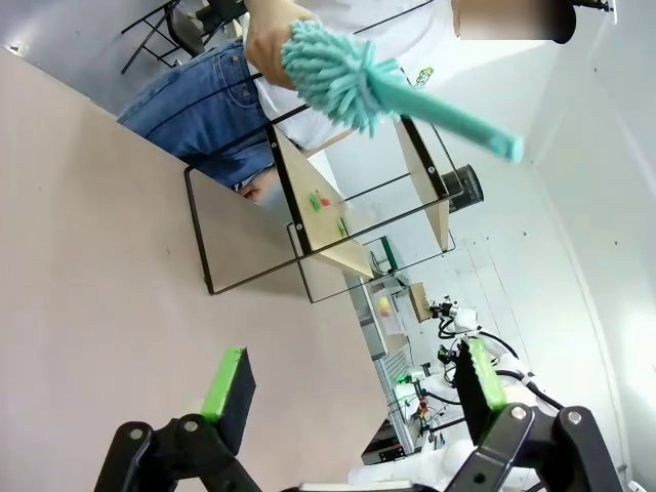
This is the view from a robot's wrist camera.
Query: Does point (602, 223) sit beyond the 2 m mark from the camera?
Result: yep
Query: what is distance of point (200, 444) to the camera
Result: roughly 0.09 m
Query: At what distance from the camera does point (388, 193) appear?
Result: roughly 3.80 m
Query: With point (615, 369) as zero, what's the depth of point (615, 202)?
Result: roughly -0.62 m
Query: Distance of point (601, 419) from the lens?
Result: roughly 2.84 m
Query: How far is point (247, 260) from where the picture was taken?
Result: roughly 0.65 m
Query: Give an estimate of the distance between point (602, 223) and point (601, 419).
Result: roughly 2.10 m
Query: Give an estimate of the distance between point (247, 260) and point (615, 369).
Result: roughly 3.83 m
